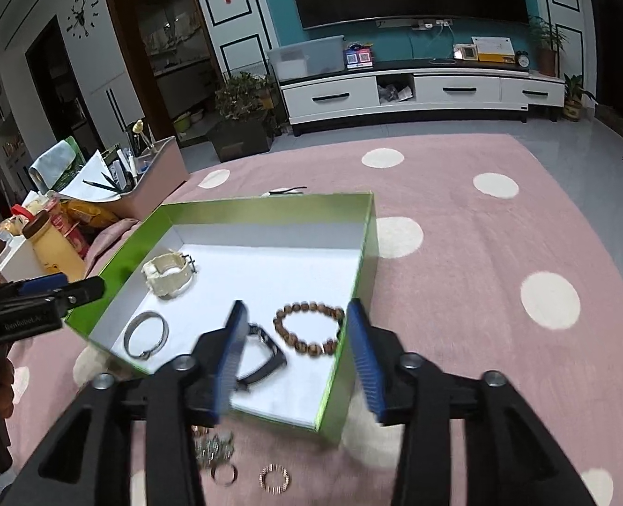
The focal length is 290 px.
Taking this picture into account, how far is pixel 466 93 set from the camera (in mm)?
1412

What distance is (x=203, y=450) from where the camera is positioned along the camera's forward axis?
0.547 feet

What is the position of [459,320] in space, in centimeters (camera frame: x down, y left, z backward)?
(5.9, -12.7, -22.0)

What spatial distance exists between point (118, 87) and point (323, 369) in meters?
2.980

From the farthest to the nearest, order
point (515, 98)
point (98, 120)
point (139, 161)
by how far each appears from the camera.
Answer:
point (98, 120), point (515, 98), point (139, 161)

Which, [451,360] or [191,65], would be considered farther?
[191,65]

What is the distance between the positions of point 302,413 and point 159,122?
289.7 centimetres

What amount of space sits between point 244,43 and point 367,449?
226.1 cm

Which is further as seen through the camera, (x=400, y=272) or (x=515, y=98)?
(x=515, y=98)

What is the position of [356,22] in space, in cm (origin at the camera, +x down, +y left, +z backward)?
(-151.7, -31.8, -144.5)

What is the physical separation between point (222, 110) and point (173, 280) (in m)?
1.887

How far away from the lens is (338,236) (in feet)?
0.988

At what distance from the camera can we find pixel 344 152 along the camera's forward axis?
0.496 m

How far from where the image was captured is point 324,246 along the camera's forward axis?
0.316 metres

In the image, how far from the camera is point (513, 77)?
1.247m

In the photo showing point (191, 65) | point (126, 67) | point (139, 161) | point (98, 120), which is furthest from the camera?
point (191, 65)

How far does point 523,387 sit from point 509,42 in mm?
2280

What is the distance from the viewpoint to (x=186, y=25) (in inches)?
107.75

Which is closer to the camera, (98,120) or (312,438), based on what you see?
(312,438)

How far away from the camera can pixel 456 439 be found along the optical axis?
0.496 ft

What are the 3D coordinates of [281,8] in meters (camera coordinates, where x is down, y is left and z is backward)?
(-1.664, 0.186, -1.442)

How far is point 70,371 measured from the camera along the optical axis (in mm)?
246

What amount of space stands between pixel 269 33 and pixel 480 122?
61.83 inches
